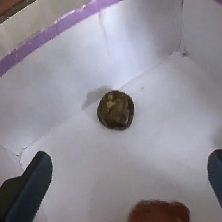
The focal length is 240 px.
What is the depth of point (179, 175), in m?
0.223
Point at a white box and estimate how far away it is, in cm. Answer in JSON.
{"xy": [69, 23], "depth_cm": 19.1}
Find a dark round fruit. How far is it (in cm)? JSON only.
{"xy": [116, 109], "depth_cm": 24.3}
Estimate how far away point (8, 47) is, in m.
1.003
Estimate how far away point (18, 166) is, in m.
0.231
